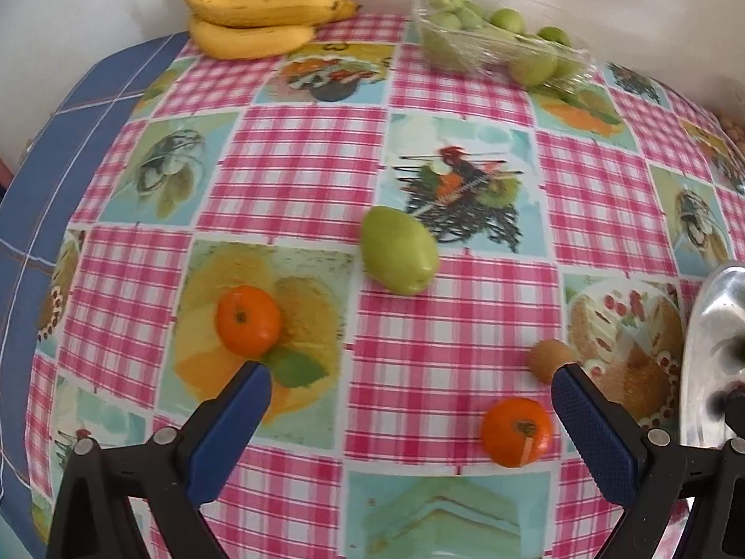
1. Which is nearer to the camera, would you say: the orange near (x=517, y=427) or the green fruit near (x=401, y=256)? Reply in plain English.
Going with the orange.
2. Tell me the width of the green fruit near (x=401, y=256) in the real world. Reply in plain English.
Around 48 millimeters, I'd say.
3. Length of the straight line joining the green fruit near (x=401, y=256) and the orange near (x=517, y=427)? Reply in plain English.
About 101 millimeters, straight-line.
